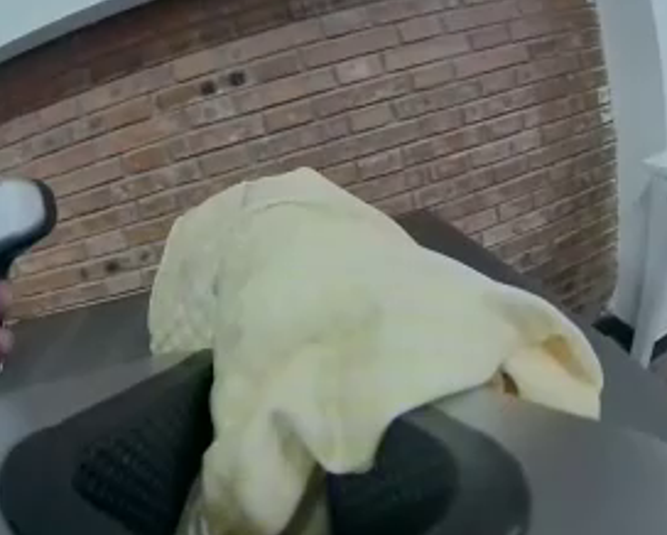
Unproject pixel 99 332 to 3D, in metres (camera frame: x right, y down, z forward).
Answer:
(-0.520, 0.171, 0.759)

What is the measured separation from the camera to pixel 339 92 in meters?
0.785

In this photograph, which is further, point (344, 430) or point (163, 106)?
point (163, 106)

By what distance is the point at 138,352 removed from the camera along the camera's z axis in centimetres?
67.2

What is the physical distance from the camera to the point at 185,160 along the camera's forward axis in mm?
782

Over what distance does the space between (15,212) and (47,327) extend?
95.4cm

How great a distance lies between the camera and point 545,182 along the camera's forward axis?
1005 millimetres

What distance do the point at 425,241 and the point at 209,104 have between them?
0.566 metres

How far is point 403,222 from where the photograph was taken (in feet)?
2.995

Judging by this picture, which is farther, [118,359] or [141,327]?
[141,327]

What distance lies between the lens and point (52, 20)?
0.481 m

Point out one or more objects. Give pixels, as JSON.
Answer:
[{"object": "yellow cloth", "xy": [342, 290]}]

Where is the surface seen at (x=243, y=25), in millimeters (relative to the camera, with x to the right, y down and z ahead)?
(-186, -522, 677)

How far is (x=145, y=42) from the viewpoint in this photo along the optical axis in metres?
0.645

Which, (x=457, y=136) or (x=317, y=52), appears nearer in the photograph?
(x=317, y=52)

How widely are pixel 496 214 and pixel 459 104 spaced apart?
326mm

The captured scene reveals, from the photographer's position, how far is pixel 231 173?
0.817m

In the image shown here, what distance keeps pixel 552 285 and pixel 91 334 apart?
1.314m
